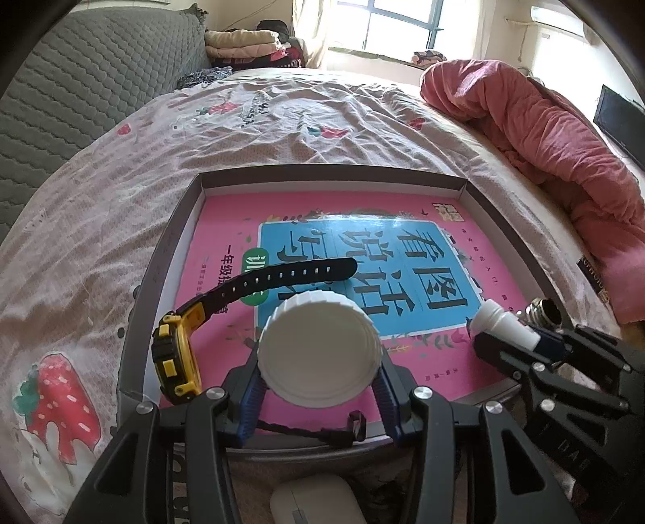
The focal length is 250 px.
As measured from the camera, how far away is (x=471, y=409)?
6.9cm

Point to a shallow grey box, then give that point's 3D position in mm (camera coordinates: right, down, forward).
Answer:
(169, 250), at (-109, -23, 154)

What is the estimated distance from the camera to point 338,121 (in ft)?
1.282

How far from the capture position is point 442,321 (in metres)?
0.155

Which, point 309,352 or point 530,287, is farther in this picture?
point 530,287

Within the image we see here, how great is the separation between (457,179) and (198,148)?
35.3 centimetres

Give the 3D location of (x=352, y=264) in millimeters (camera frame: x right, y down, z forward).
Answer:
(21, -12, 164)

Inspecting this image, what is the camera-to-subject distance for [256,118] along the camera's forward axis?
0.370 meters

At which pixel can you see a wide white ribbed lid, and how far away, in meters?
[320, 350], 0.091 meters

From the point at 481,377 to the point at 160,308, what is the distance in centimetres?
21.3

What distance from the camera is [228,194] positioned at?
224 mm

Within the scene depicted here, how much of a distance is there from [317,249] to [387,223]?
0.247 feet

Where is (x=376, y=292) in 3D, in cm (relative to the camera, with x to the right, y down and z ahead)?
(3.8, 0.7, 16.6)

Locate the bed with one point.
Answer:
[100, 193]

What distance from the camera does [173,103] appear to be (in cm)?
44.7

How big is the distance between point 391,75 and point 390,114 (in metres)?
2.457

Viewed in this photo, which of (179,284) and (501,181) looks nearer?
(179,284)

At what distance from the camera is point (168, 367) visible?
8.4 centimetres

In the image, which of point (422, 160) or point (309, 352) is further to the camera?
point (422, 160)

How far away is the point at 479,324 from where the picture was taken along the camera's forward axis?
0.431 feet
